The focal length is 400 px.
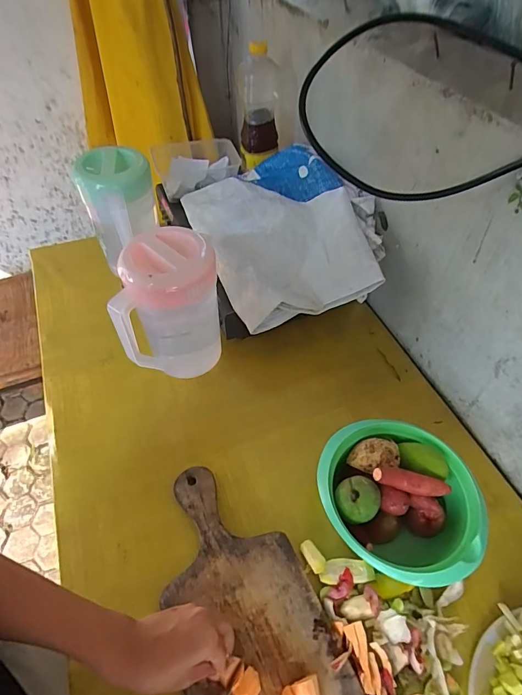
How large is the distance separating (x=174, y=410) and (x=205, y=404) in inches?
1.99

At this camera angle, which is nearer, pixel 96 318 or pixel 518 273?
pixel 518 273

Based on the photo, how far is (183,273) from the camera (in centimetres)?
50.8

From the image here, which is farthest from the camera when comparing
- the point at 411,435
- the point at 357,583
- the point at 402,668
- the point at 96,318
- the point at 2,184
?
the point at 2,184

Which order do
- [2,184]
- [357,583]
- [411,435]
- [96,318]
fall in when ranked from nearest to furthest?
[357,583], [411,435], [96,318], [2,184]

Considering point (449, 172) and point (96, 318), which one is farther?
point (96, 318)

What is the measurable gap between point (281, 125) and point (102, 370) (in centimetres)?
56.1

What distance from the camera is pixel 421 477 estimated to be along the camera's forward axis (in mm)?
478

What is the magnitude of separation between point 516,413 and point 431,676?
12.74 inches

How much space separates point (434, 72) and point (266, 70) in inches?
12.13

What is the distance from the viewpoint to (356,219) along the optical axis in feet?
2.165

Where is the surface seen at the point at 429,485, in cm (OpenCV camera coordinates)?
(20.0, 16.4, 47.9)

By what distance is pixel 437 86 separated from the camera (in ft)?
1.535

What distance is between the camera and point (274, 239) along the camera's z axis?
26.76 inches

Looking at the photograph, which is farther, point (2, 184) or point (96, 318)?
point (2, 184)

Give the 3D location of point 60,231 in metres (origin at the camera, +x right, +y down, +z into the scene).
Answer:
(-0.624, -0.361, 1.254)

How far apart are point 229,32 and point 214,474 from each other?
2.779 feet

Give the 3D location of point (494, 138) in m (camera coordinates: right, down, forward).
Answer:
(0.249, -0.223, 0.430)

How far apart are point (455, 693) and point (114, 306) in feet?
1.906

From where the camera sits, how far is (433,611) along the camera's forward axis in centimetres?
46.6

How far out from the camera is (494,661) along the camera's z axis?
0.437 meters

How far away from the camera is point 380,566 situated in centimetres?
44.4

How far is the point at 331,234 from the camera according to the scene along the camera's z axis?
673mm
